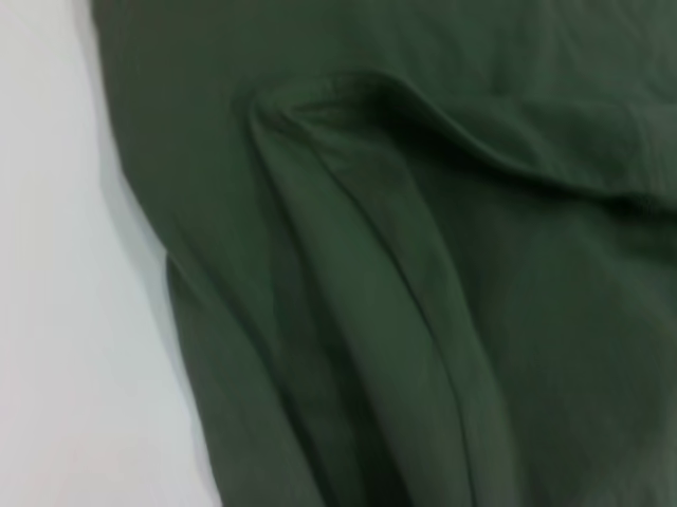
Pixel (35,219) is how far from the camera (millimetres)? ~212 mm
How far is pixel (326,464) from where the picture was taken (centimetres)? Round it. ~20 cm
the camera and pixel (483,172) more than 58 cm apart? No
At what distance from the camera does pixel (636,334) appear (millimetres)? ~244 mm
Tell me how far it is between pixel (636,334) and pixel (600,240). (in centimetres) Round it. ~4 cm
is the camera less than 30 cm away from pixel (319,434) Yes
